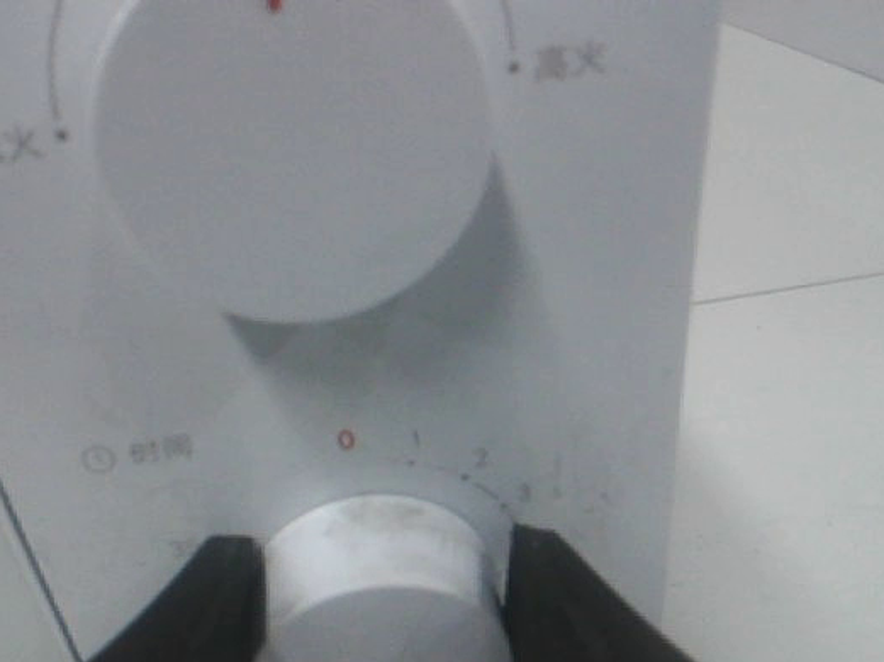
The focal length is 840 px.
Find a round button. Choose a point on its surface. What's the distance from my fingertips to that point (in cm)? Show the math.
Where the fingertips would meet: at (379, 594), depth ≈ 12.0 cm
Round button: at (296, 157), depth ≈ 7.9 cm
Ahead = object depth - fingertip depth = 7.9 - 12.0 = -4.1 cm
Right of the fingertips ≈ -0.8 cm
Down from the fingertips ≈ -5.1 cm
Distance = √(ahead² + right² + down²) = √((-4.1)² + (-0.8)² + (-5.1)²) = 6.6 cm
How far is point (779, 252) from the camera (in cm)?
45.0
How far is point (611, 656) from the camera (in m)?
0.084
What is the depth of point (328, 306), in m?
0.087
